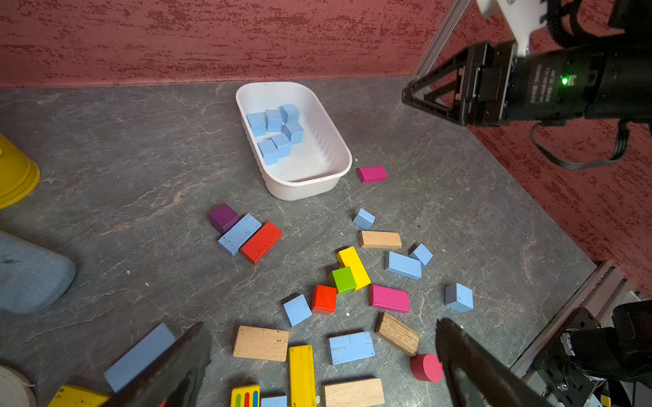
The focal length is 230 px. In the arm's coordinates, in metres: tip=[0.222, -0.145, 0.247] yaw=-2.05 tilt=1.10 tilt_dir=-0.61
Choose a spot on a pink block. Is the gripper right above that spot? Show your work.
Pink block: pixel (385, 298)
Spot straight below the gripper: (276, 359)
Error right in the image ≈ 0.157 m
Error up in the image ≈ 0.075 m
Image right, in the arm's axes = (cos(yaw), sin(yaw)) = (cos(-2.05), sin(-2.05)) = (-0.461, -0.887)
Image up, in the arm's axes = (-sin(yaw), cos(yaw)) = (0.887, -0.461)
Move = error right × image right + error up × image up = 0.157 × (-0.461, -0.887) + 0.075 × (0.887, -0.461) = (-0.006, -0.174) m
Goal = tip + move = (0.222, -0.145) + (-0.006, -0.174) = (0.216, -0.319) m
Length of the move = √((-0.006)² + (-0.174)²) = 0.174 m
Lined up (within 0.02 m)? 0.174 ≥ 0.02, so no
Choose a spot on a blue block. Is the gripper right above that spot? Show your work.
Blue block: pixel (232, 240)
Spot straight below the gripper: (276, 359)
Error right in the image ≈ -0.079 m
Error up in the image ≈ 0.136 m
Image right, in the arm's axes = (cos(yaw), sin(yaw)) = (cos(-2.05), sin(-2.05)) = (-0.461, -0.887)
Image up, in the arm's axes = (-sin(yaw), cos(yaw)) = (0.887, -0.461)
Move = error right × image right + error up × image up = -0.079 × (-0.461, -0.887) + 0.136 × (0.887, -0.461) = (0.157, 0.007) m
Goal = tip + move = (0.222, -0.145) + (0.157, 0.007) = (0.379, -0.138) m
Length of the move = √(0.157² + 0.007²) = 0.157 m
Lined up (within 0.02 m)? 0.157 ≥ 0.02, so no
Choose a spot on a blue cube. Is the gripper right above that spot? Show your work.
Blue cube: pixel (458, 294)
Spot straight below the gripper: (276, 359)
Error right in the image ≈ 0.279 m
Error up in the image ≈ 0.085 m
Image right, in the arm's axes = (cos(yaw), sin(yaw)) = (cos(-2.05), sin(-2.05)) = (-0.461, -0.887)
Image up, in the arm's axes = (-sin(yaw), cos(yaw)) = (0.887, -0.461)
Move = error right × image right + error up × image up = 0.279 × (-0.461, -0.887) + 0.085 × (0.887, -0.461) = (-0.053, -0.287) m
Goal = tip + move = (0.222, -0.145) + (-0.053, -0.287) = (0.169, -0.432) m
Length of the move = √((-0.053)² + (-0.287)²) = 0.292 m
Lined up (within 0.02 m)? 0.292 ≥ 0.02, so no
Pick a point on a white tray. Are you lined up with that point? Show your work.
White tray: pixel (320, 163)
Spot straight below the gripper: (276, 359)
Error right in the image ≈ 0.054 m
Error up in the image ≈ 0.322 m
Image right, in the arm's axes = (cos(yaw), sin(yaw)) = (cos(-2.05), sin(-2.05)) = (-0.461, -0.887)
Image up, in the arm's axes = (-sin(yaw), cos(yaw)) = (0.887, -0.461)
Move = error right × image right + error up × image up = 0.054 × (-0.461, -0.887) + 0.322 × (0.887, -0.461) = (0.261, -0.196) m
Goal = tip + move = (0.222, -0.145) + (0.261, -0.196) = (0.483, -0.341) m
Length of the move = √(0.261² + (-0.196)²) = 0.326 m
Lined up (within 0.02 m)? 0.326 ≥ 0.02, so no
